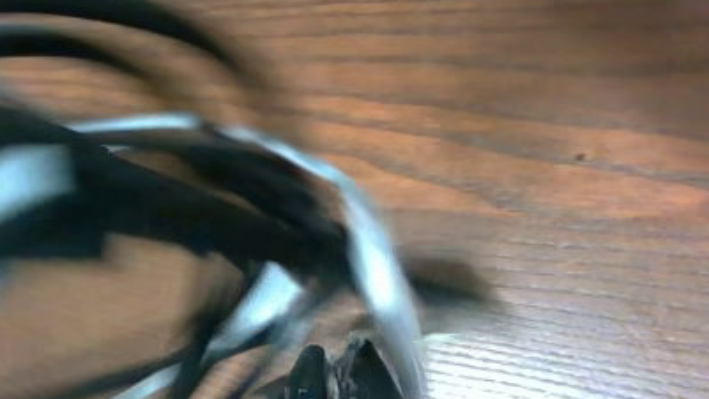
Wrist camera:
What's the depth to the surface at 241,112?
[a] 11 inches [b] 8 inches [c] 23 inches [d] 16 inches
a

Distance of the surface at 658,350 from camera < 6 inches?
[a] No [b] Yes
a

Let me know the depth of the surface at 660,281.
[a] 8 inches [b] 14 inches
a

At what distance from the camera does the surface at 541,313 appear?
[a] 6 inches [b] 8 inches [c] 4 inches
b

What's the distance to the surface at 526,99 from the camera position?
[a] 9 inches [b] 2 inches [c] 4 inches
a

